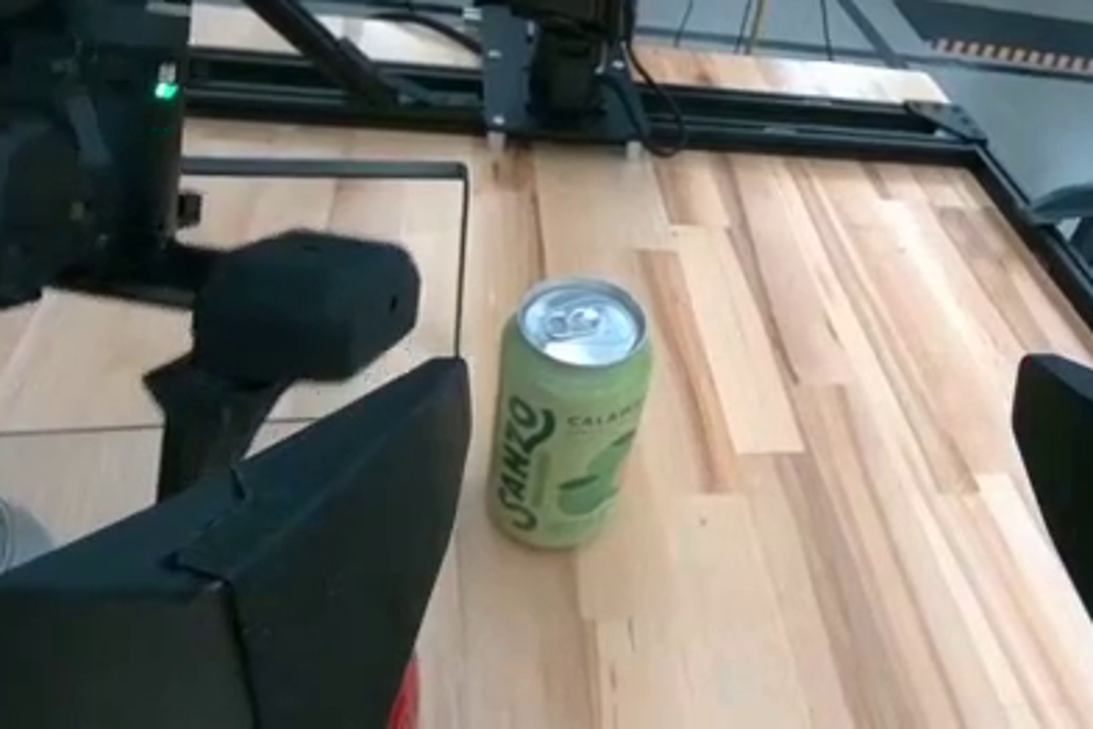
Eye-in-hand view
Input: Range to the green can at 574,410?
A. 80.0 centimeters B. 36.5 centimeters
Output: B
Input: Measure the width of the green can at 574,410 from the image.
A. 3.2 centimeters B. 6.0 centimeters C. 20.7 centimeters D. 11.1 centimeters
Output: B
